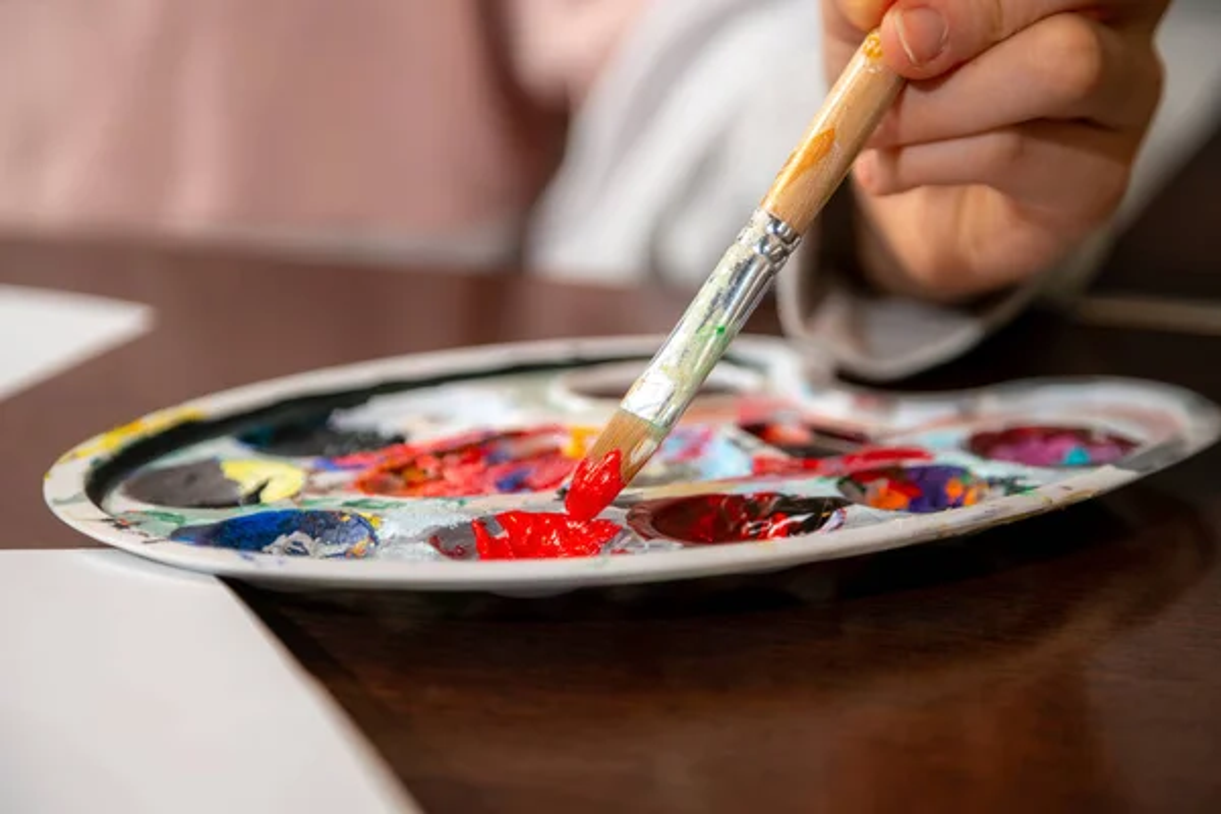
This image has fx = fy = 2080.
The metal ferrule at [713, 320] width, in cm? Approximately 1.2 centimetres
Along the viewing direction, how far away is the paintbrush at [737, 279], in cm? Approximately 46.0 centimetres
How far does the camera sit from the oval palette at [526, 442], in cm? Approximately 50.7 centimetres
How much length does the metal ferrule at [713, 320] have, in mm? Approximately 53 millimetres
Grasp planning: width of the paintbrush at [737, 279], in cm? Approximately 1.2 centimetres
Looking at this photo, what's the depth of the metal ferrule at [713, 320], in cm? Approximately 45.8 centimetres
